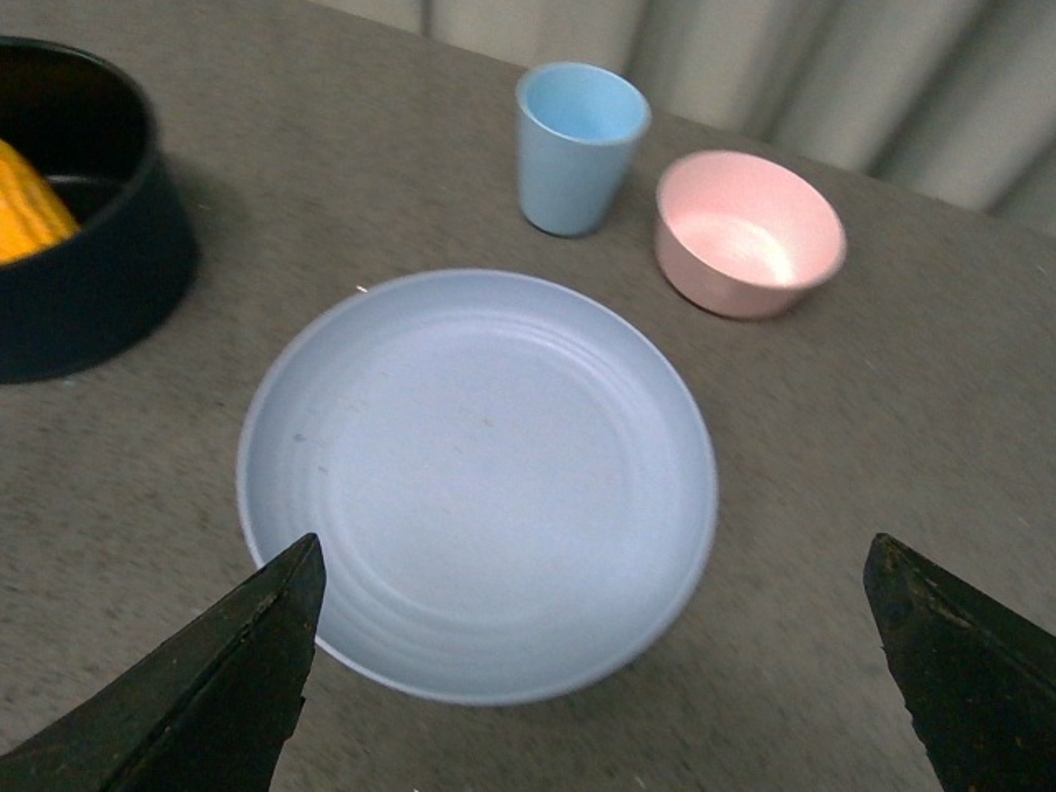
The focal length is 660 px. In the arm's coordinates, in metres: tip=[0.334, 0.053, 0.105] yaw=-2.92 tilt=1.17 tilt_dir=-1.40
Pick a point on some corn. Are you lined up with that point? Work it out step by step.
Corn: pixel (38, 221)
Where the gripper would land, going straight down: (488, 759)
Gap right in the image: about -0.239 m
Gap up in the image: about 0.222 m
Image right, in the arm's axes = (cos(yaw), sin(yaw)) = (cos(-2.92), sin(-2.92)) = (-0.976, -0.220)
Image up, in the arm's axes = (-sin(yaw), cos(yaw)) = (0.220, -0.976)
Move = gap right * image right + gap up * image up = -0.239 * (-0.976, -0.220) + 0.222 * (0.220, -0.976) = (0.282, -0.164) m
New position = tip + move = (0.334, 0.053) + (0.282, -0.164) = (0.616, -0.111) m
Length of the move = sqrt(0.282^2 + (-0.164)^2) = 0.326 m
Lined up (within 0.02 m)? 0.326 >= 0.02, so no
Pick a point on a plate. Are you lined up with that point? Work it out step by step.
Plate: pixel (492, 454)
Where the gripper would land, going straight down: (488, 759)
Gap right in the image: about -0.005 m
Gap up in the image: about 0.133 m
Image right, in the arm's axes = (cos(yaw), sin(yaw)) = (cos(-2.92), sin(-2.92)) = (-0.976, -0.220)
Image up, in the arm's axes = (-sin(yaw), cos(yaw)) = (0.220, -0.976)
Move = gap right * image right + gap up * image up = -0.005 * (-0.976, -0.220) + 0.133 * (0.220, -0.976) = (0.034, -0.129) m
New position = tip + move = (0.334, 0.053) + (0.034, -0.129) = (0.368, -0.076) m
Length of the move = sqrt(0.034^2 + (-0.129)^2) = 0.133 m
Lined up (within 0.02 m)? 0.133 >= 0.02, so no
